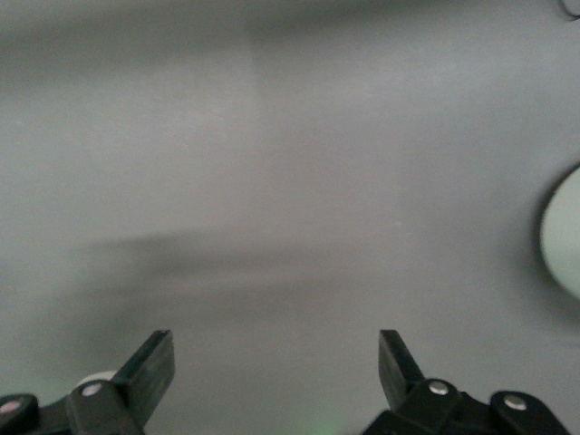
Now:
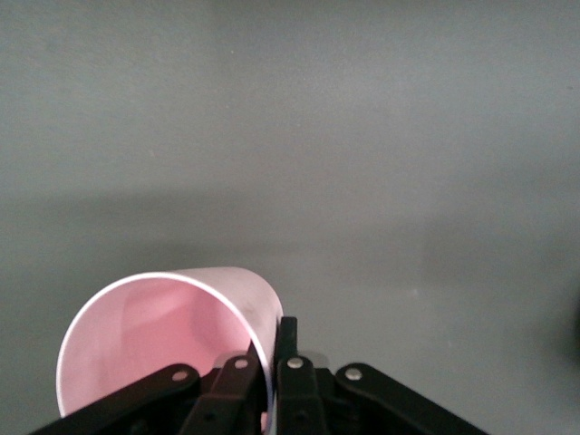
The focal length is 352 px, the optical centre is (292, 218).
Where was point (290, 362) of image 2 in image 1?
on the gripper
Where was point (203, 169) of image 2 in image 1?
[253, 152]
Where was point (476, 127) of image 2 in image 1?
[420, 107]
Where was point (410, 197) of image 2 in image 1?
[383, 157]
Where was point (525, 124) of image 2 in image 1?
[455, 101]
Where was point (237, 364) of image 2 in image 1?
on the gripper
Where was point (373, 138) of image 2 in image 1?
[352, 122]
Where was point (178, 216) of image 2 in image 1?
[241, 181]
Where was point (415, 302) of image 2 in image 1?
[398, 231]
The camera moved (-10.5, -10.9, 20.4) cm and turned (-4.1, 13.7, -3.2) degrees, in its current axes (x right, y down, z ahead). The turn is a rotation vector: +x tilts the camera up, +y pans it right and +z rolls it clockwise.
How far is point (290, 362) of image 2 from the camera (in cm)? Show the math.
In image 1: it moves with the camera, so can't triangulate
Depth ≈ 12.0 cm
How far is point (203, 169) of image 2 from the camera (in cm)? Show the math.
In image 1: (253, 152)
Lens distortion: small
Corrected for the turn = (253, 152) rotated by (4.1, -13.7, 3.2) degrees = (167, 116)
Parallax in y = 116 − 169 = -53 px
Pixels from centre = 116 − 218 = -102 px
Depth = (focal length × move down − pixels from centre × move ahead) / parallax = (352 × (-10.9) − (-102) × 20.4) / (-53) = (-3836.8 − (-2080.8)) / (-53) = -1756 / (-53) = 33.1 cm
